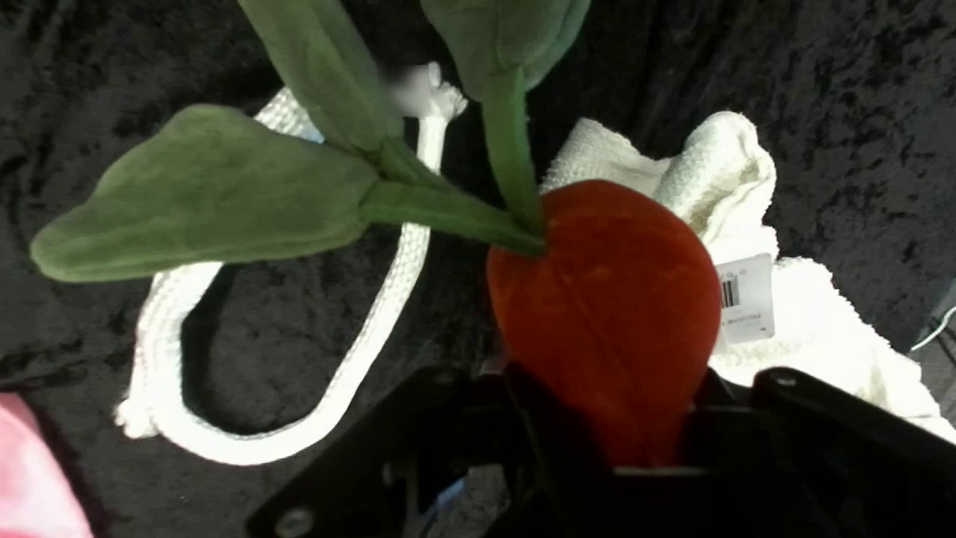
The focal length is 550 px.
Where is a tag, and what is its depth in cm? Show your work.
Position in the image: (746, 296)
Endpoints: (744, 259), (746, 342)
Apparent size = √((746 - 744)² + (342 - 259)²) = 83 px
Actual size ≈ 4.1 cm
Distance = focal length · actual size / apparent size = 550 · 4.1 / 83 = 27.2 cm
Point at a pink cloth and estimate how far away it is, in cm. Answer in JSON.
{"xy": [33, 474], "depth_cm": 24.8}
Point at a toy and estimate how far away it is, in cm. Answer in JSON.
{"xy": [612, 298], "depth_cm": 12.1}
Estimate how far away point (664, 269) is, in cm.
12.3
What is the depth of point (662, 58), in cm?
25.6
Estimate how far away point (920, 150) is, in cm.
30.3
